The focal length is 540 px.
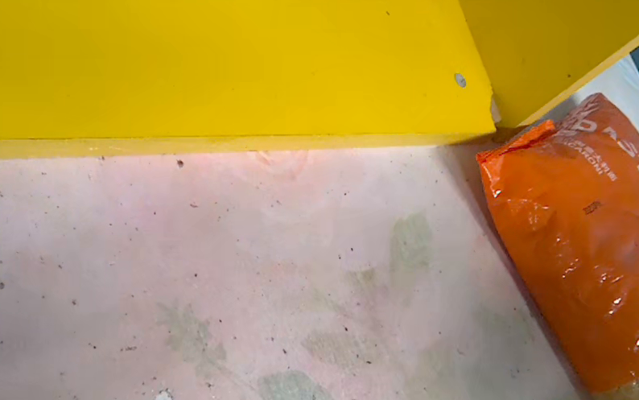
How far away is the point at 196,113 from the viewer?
10.03 inches

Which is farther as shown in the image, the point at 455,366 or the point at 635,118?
the point at 635,118

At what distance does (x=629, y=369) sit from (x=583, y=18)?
189mm

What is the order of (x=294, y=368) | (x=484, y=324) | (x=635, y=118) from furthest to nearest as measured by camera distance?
(x=635, y=118), (x=484, y=324), (x=294, y=368)

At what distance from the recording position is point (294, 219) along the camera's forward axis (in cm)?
27.5

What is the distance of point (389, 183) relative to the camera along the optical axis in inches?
12.73

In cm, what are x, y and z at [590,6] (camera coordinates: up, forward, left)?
(9.4, 34.5, -14.7)

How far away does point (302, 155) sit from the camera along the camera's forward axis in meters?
0.295

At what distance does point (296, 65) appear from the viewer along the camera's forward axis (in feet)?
0.994

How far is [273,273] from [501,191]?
0.157 metres

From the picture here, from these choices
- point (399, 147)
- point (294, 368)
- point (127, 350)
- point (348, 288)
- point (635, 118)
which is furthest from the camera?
point (635, 118)

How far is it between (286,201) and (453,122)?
13.4cm

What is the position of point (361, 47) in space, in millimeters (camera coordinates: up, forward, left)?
(77, 338, -21)

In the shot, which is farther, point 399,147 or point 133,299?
point 399,147

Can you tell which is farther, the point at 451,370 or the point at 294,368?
the point at 451,370

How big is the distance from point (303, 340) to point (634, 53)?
0.536 meters

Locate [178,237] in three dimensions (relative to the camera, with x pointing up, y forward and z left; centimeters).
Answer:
(-1.6, 23.5, 6.3)

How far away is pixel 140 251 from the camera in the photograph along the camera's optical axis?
223mm

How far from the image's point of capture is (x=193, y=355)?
0.705 feet

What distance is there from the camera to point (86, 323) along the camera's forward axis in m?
0.198

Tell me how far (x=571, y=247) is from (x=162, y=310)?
0.788 ft

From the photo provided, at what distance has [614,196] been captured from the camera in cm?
35.2

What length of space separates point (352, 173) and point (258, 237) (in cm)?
7.6
